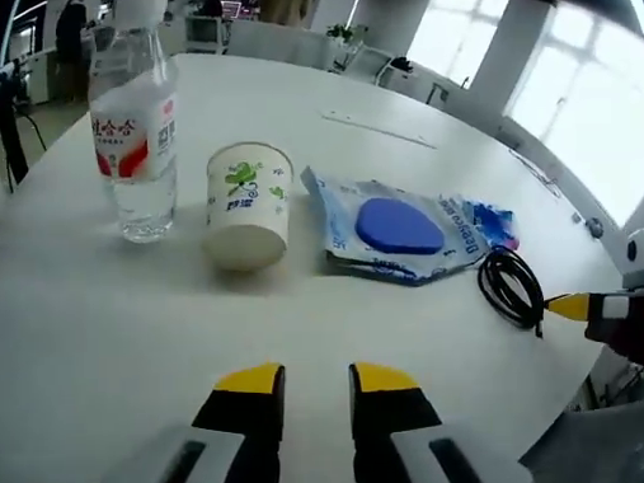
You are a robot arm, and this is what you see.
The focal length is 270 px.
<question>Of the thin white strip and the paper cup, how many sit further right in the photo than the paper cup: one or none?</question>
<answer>one</answer>
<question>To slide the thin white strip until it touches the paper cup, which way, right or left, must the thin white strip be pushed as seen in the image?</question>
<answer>left</answer>
